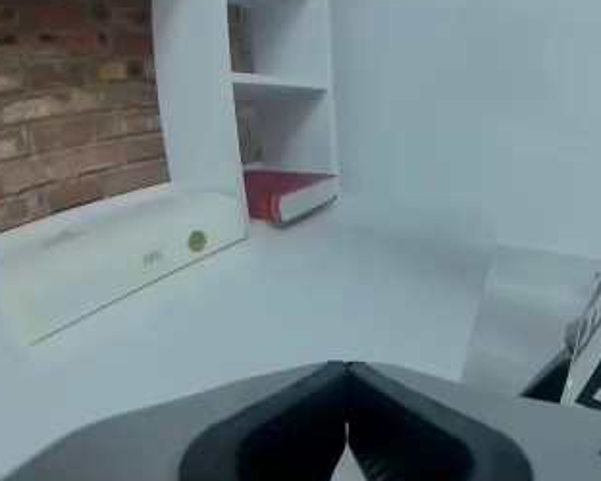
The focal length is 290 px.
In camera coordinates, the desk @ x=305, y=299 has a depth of 30.2 cm.
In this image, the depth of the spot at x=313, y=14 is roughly 53.1 cm.
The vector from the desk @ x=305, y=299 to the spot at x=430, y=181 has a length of 68.5 cm.
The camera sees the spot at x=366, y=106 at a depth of 85.3 cm.
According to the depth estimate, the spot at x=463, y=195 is 76.4 cm from the camera.
